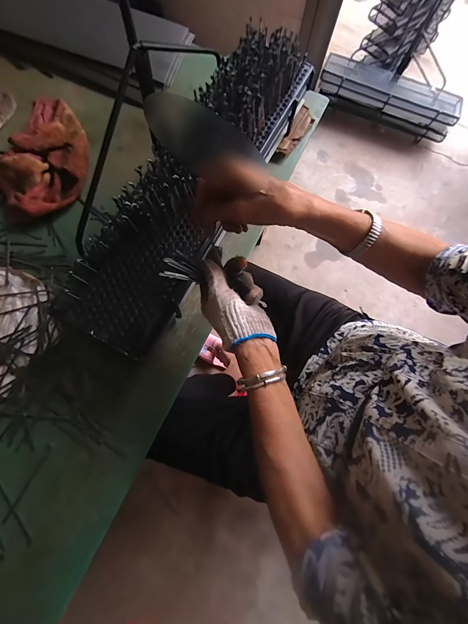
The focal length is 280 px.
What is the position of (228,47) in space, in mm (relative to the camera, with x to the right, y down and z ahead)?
(-31, -1507, 1620)

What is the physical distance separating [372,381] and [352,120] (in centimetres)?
149.8

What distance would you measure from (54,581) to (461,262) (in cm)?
63.5

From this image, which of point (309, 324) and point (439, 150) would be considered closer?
point (309, 324)

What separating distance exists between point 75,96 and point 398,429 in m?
0.802

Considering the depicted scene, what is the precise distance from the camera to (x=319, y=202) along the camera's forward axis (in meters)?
0.329

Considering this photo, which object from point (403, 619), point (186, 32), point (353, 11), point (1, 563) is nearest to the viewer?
point (403, 619)

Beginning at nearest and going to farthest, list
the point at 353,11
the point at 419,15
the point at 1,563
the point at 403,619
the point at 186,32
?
the point at 403,619 < the point at 1,563 < the point at 186,32 < the point at 419,15 < the point at 353,11

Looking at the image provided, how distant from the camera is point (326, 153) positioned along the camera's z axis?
1329 mm

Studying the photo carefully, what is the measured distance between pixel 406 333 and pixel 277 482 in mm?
309

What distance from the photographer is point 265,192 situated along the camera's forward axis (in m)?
0.313

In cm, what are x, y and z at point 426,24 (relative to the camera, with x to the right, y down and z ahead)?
(94.5, -141.3, 139.5)

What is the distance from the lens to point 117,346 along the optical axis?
1.231ft

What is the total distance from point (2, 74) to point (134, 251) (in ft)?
1.802

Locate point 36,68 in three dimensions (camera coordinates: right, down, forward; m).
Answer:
(-0.419, -0.514, 0.601)

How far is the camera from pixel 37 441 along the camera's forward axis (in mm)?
421

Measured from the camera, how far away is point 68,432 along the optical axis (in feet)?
1.393

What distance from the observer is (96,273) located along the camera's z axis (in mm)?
404

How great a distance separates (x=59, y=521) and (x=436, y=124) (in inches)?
72.52

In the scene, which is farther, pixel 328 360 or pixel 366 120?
pixel 366 120

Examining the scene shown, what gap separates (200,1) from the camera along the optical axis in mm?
1399

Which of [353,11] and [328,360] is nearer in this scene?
[328,360]

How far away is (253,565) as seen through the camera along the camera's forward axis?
91.7 cm
